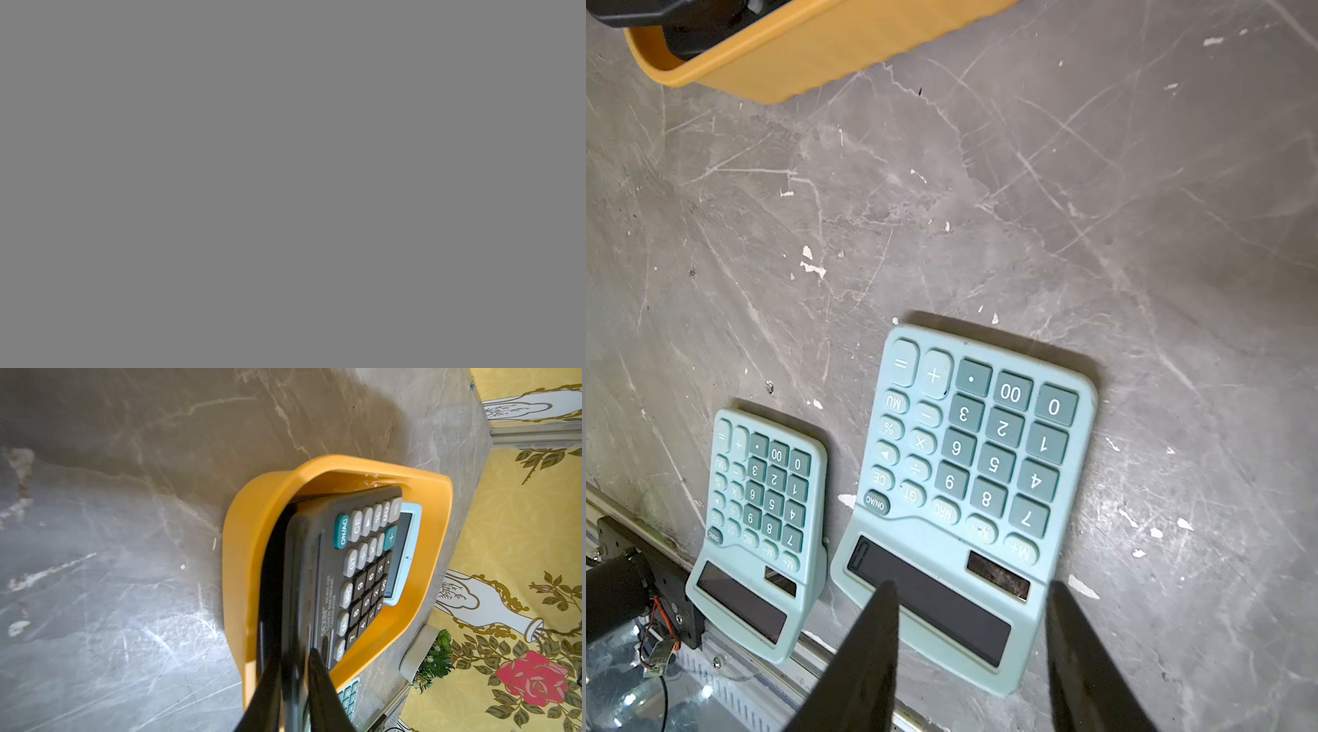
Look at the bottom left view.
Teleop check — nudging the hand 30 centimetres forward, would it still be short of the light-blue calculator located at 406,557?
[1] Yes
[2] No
[2]
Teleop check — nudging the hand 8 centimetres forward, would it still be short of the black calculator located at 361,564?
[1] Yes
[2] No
[2]
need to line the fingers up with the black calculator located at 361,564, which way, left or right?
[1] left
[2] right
[2]
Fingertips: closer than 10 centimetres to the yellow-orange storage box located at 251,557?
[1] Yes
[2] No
[1]
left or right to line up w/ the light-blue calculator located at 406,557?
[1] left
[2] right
[2]
